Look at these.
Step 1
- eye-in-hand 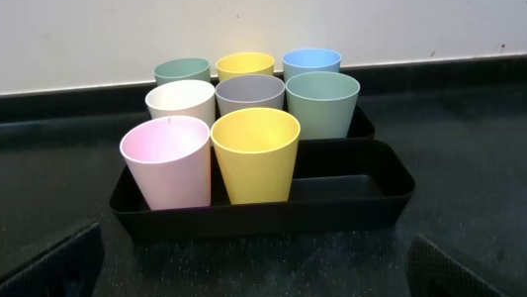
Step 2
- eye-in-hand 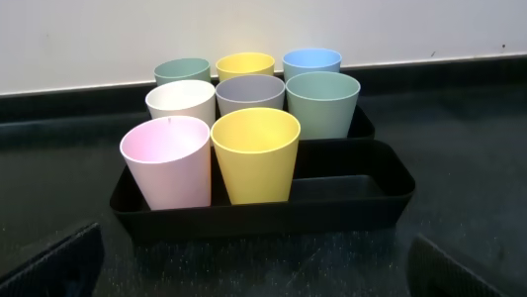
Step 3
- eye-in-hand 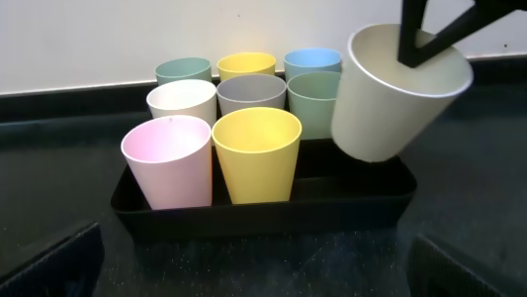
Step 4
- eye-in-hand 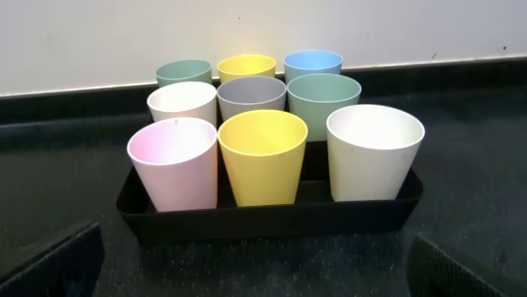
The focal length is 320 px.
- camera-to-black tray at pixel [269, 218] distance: 28.1 cm
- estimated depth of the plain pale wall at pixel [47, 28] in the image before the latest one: 44.9 cm
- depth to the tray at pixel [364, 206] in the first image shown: 28.0 cm
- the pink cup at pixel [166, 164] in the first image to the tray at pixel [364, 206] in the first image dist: 16.9 cm
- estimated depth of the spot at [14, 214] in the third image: 32.0 cm
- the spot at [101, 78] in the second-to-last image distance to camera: 49.2 cm
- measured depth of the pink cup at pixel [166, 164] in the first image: 24.6 cm
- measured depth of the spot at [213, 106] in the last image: 35.6 cm
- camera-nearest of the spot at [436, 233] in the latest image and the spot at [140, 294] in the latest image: the spot at [140, 294] in the latest image
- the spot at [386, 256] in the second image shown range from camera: 28.1 cm
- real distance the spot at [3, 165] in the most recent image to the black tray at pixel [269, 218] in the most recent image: 36.6 cm
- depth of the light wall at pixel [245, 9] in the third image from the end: 46.1 cm
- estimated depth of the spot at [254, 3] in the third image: 45.9 cm
